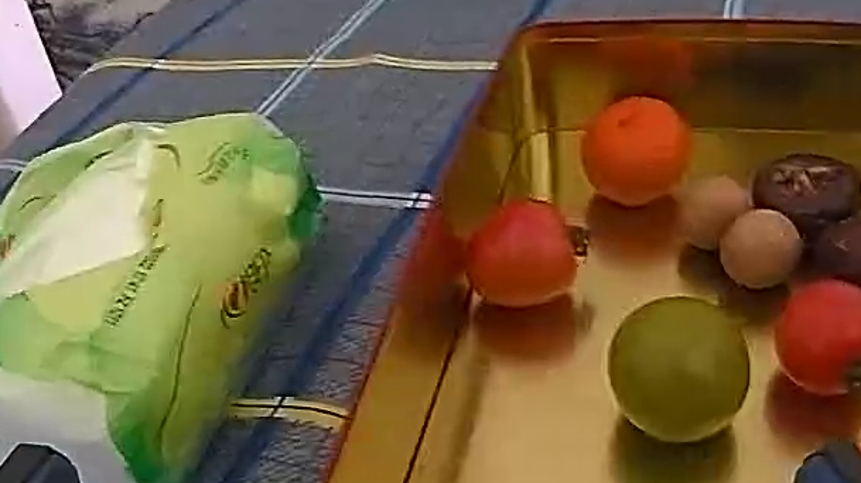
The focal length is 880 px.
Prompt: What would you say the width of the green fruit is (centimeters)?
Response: 3.5 centimetres

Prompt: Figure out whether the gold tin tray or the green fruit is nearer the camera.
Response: the green fruit

